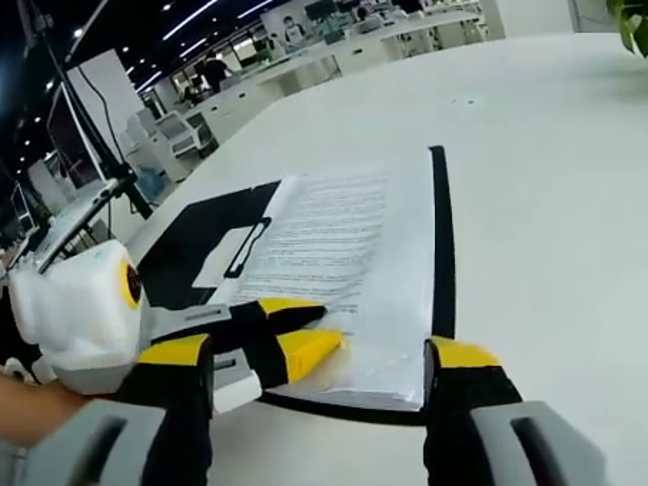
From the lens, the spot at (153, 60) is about four hundred twenty-eight centimetres away.
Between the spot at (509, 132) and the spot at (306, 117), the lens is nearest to the spot at (509, 132).
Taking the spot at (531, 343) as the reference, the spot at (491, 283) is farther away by four centimetres.
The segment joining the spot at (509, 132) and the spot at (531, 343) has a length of twenty-eight centimetres.
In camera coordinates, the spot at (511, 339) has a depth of sixteen centimetres.
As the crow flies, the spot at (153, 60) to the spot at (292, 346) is six hundred twenty-six centimetres.
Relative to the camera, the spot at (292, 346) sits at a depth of seventeen centimetres.
